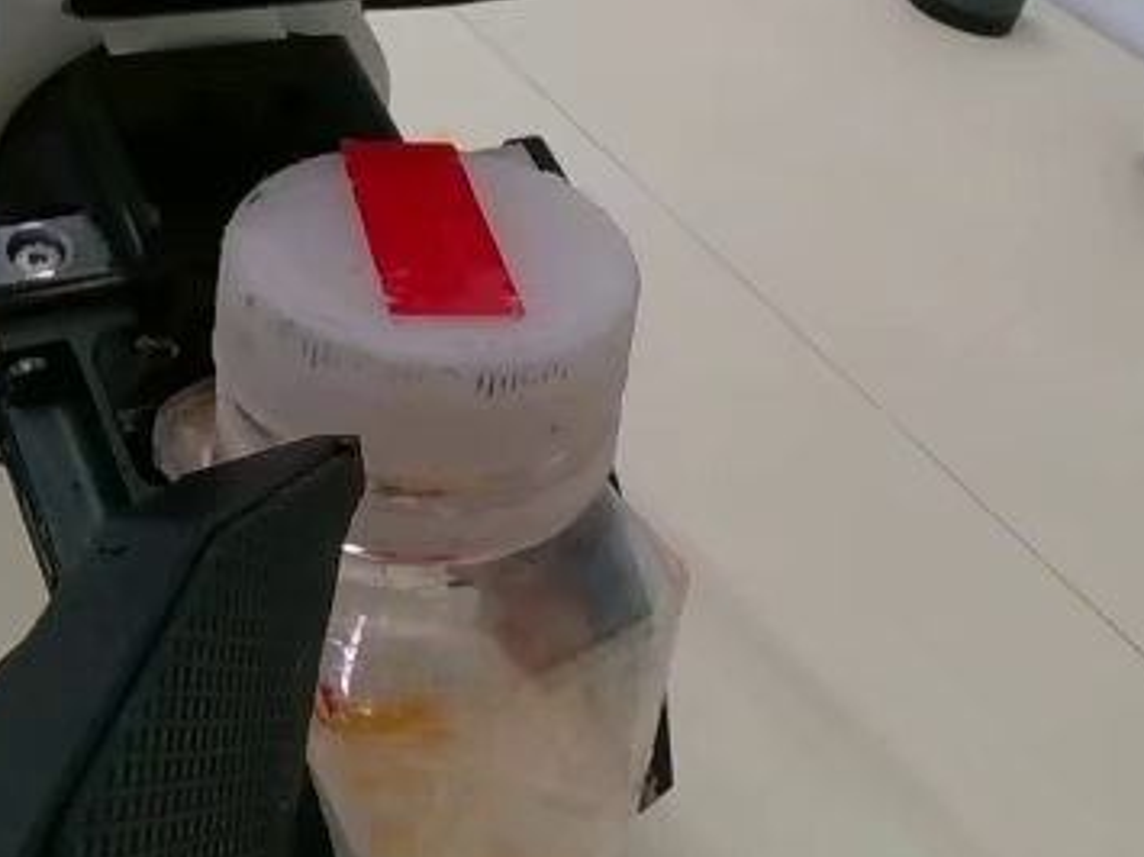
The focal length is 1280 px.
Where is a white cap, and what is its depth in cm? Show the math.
Position in the image: (481, 420)
Endpoints: (217, 356), (626, 356)
Size in pixels = 626 - 217 = 409 px
Physical size ≈ 3.8 cm
Depth = focal length × physical size / size in pixels = 1280 × 3.8 / 409 = 11.9 cm
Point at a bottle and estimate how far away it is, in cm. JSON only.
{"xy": [504, 613], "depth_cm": 12.9}
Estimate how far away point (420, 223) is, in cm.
12.4
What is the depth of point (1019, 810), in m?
0.299
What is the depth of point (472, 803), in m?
0.134
